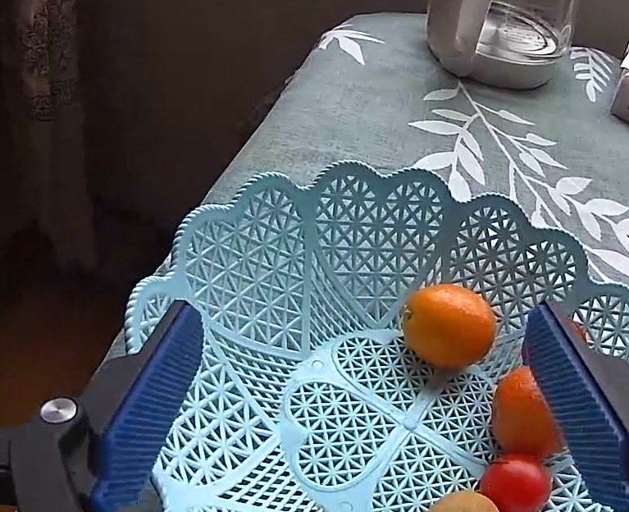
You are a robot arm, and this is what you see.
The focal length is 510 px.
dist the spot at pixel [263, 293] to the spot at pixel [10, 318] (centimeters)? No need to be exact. 110 centimetres
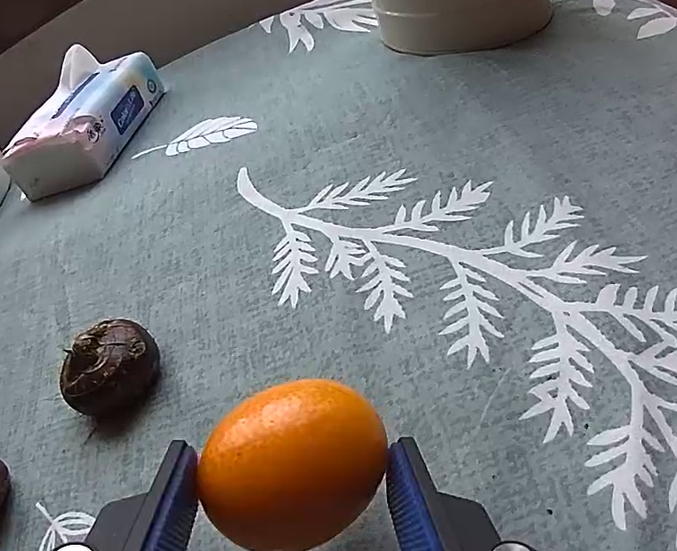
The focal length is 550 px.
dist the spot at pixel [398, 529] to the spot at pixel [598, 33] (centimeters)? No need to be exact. 31 centimetres
